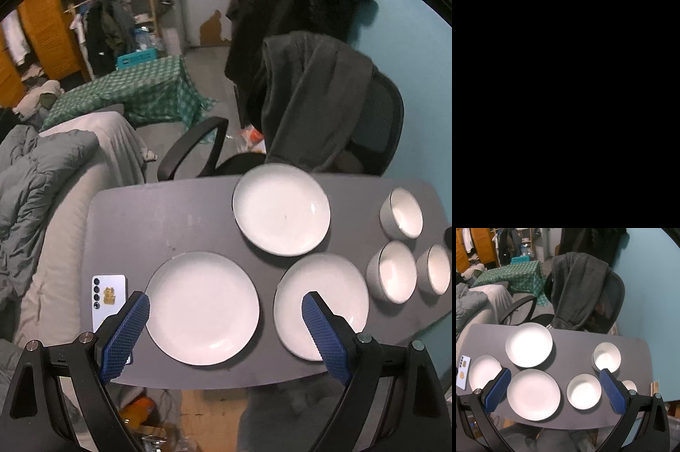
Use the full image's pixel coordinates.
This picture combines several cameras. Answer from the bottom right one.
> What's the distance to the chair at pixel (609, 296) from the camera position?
41.1 centimeters.
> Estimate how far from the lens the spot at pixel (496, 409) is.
25.1 centimeters.
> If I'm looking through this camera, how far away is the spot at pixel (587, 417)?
28.8 centimeters.
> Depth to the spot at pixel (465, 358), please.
29.8 centimeters.
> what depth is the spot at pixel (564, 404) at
30.1 centimeters.
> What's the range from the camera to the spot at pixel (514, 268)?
116.5 centimeters.
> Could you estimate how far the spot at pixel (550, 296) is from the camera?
57.8 centimeters.
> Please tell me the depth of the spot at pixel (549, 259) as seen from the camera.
205.0 centimeters.
